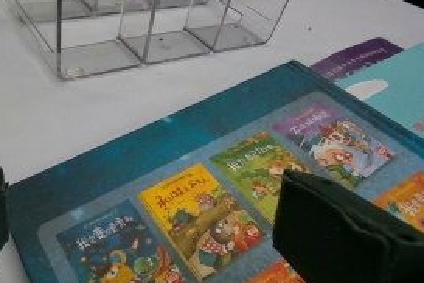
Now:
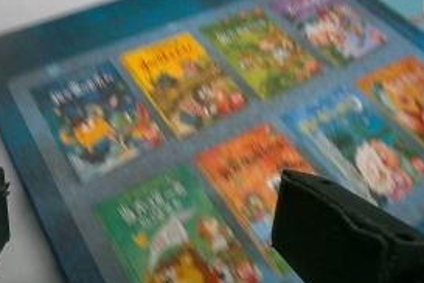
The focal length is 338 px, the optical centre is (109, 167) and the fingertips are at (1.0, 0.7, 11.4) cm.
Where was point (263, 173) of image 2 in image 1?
out of view
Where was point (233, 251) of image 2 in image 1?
out of view
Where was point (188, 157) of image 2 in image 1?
out of view
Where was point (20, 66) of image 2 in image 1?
[48, 211]
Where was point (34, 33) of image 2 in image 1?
[59, 175]
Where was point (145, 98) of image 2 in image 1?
[164, 239]
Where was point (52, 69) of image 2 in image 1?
[76, 213]
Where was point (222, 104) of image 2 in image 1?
[239, 240]
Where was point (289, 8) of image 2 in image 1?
[294, 129]
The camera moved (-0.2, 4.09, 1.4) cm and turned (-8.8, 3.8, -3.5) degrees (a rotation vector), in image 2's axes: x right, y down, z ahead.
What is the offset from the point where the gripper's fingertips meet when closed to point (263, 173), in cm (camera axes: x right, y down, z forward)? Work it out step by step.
Match in image 1: out of view, so can't triangulate
Depth ≈ 13.6 cm
Right of the camera = (x − centre x) × depth / focal length = (263 − 109) × 13.6 / 338 = 6.2 cm
Down from the camera = (y − centre y) × depth / focal length = (173 − 167) × 13.6 / 338 = 0.2 cm
Offset = (right, down, depth) − fingertips = (6.2, 0.2, 13.6) − (1.0, 0.7, 11.4) = (5.2, -0.5, 2.2) cm
Between the fingers? no
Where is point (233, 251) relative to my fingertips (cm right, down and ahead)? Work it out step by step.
Match in image 1: out of view, so can't triangulate
Depth ≈ 12.1 cm
Right of the camera = (x − centre x) × depth / focal length = (233 − 109) × 12.1 / 338 = 4.4 cm
Down from the camera = (y − centre y) × depth / focal length = (251 − 167) × 12.1 / 338 = 3.0 cm
Offset = (right, down, depth) − fingertips = (4.4, 3.0, 12.1) − (1.0, 0.7, 11.4) = (3.4, 2.3, 0.7) cm
Between the fingers? no
